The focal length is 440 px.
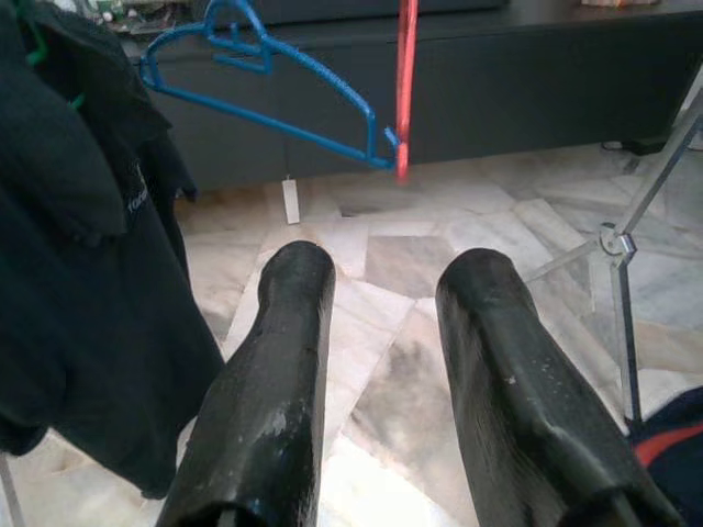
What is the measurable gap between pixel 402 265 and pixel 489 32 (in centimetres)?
60.3

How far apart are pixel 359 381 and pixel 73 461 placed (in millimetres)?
568

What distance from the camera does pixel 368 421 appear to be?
2.881ft

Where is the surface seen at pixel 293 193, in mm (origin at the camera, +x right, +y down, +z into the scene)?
(-172, -215, 1294)

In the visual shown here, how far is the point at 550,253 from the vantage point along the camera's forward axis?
1.25 meters

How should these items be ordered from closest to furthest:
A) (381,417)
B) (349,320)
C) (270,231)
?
1. (381,417)
2. (349,320)
3. (270,231)

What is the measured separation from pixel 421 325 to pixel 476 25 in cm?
69.7

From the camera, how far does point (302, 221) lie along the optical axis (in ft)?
4.56

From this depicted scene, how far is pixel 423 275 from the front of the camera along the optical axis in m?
1.19

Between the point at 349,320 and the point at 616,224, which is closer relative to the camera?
the point at 616,224

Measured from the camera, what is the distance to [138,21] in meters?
1.00

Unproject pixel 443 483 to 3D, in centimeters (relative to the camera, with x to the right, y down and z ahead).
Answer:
(16.3, 39.0, 79.0)

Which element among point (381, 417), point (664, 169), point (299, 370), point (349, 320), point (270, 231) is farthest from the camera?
point (270, 231)

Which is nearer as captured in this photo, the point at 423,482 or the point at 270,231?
the point at 423,482

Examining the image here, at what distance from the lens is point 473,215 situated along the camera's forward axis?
54.92 inches

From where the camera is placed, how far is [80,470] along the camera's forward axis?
0.81 meters

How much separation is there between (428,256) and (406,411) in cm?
49.5

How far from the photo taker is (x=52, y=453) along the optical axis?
2.735ft

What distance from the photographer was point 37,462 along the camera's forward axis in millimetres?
821

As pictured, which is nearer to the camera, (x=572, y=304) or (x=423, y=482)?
(x=423, y=482)

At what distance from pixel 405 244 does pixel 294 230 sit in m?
0.34

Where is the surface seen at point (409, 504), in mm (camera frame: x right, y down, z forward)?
(98, 413, 763)

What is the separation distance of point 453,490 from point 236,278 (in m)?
0.74
